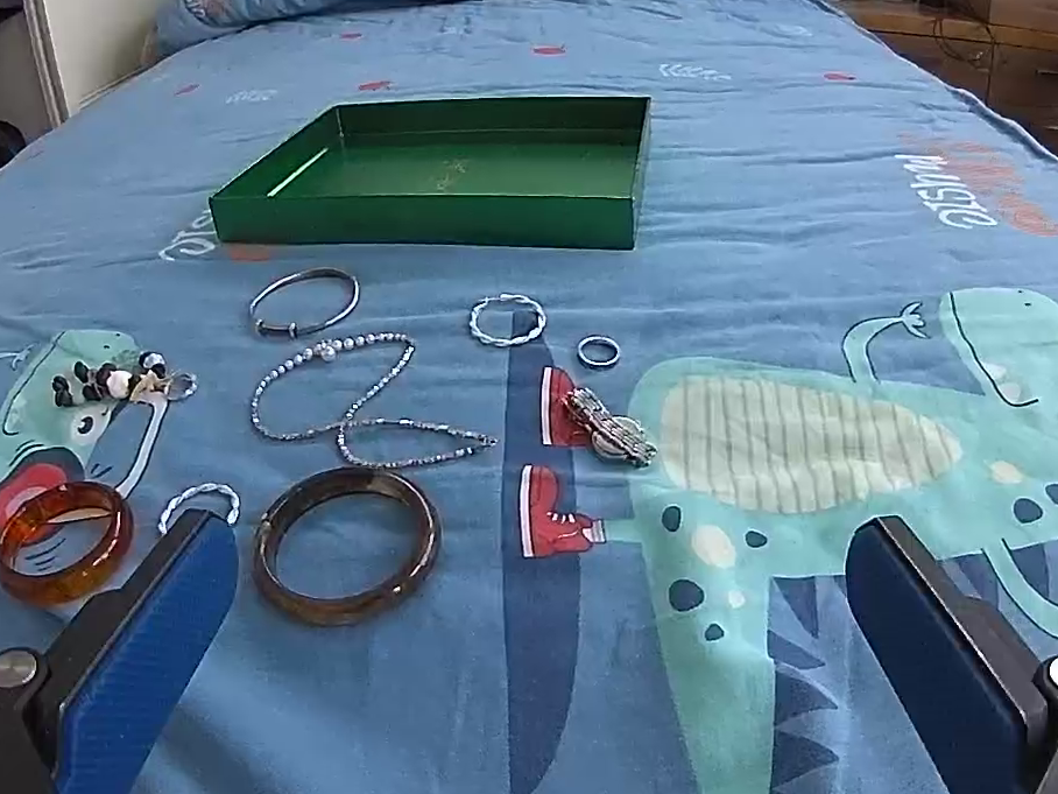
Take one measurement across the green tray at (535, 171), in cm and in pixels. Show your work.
Physical size: about 31.4 cm
Edges: (242, 171), (641, 171)
Size in the image = 641 - 242 = 399 px
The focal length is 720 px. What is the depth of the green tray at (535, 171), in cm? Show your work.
Distance from the camera = focal length * physical size / size in the image = 720 * 31.4 / 399 = 56.7 cm
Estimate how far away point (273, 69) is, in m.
1.02
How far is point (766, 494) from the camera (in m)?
0.27
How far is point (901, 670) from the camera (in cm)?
8.2
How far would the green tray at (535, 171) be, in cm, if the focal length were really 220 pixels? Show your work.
Distance from the camera = focal length * physical size / size in the image = 220 * 31.4 / 399 = 17.3 cm
